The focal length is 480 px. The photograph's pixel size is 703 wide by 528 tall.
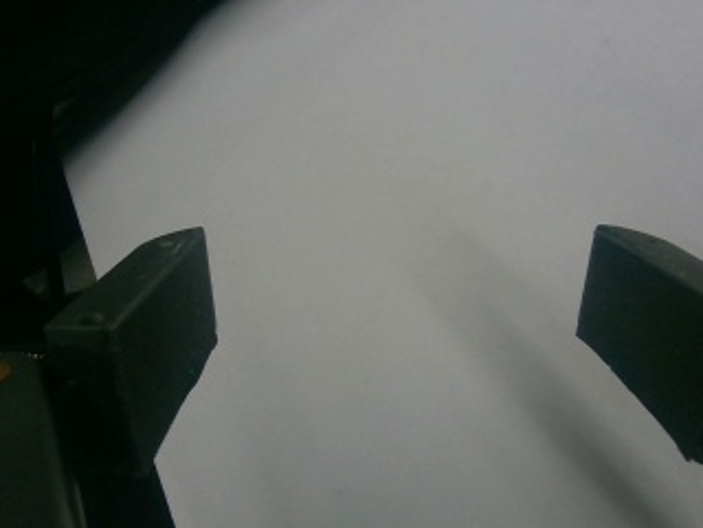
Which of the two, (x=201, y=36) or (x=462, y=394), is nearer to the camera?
(x=462, y=394)

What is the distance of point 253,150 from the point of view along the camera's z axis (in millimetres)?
257

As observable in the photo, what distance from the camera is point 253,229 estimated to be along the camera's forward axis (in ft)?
0.743

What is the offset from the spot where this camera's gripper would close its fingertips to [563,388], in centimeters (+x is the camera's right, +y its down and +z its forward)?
(5.0, 3.0, 2.5)

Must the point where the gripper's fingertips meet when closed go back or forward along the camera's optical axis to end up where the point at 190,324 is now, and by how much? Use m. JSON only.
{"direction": "back", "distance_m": 0.023}

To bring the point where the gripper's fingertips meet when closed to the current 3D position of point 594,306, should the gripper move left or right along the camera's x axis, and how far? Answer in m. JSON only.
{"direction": "right", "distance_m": 0.039}

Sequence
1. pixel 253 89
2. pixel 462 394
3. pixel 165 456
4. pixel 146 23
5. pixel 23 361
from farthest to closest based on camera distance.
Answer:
pixel 146 23 → pixel 253 89 → pixel 165 456 → pixel 462 394 → pixel 23 361

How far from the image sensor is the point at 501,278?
16.1cm

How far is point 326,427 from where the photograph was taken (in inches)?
6.41

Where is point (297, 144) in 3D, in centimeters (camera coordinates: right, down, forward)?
(-2.7, -6.1, 24.4)

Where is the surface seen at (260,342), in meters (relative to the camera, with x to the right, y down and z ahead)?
(-0.036, 0.031, 0.193)

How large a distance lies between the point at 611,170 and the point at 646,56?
0.056 metres

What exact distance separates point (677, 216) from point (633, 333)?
0.082 metres

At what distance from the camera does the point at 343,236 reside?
201 mm

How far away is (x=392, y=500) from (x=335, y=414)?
3.4 centimetres

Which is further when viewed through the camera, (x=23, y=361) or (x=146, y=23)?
(x=146, y=23)

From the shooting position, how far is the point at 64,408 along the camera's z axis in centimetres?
6.7

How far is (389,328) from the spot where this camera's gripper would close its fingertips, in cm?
6.1

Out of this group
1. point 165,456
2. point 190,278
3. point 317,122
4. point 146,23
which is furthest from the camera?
point 146,23

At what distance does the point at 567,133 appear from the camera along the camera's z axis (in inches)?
7.03

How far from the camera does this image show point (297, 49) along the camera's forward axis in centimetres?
28.8

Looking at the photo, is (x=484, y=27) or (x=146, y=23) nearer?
(x=484, y=27)

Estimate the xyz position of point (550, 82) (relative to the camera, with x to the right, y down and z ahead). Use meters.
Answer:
(0.082, -0.075, 0.194)

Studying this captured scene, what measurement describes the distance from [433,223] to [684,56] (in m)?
0.111

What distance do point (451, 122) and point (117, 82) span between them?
28.7 centimetres

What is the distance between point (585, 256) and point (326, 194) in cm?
11.3

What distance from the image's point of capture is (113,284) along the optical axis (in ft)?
0.258
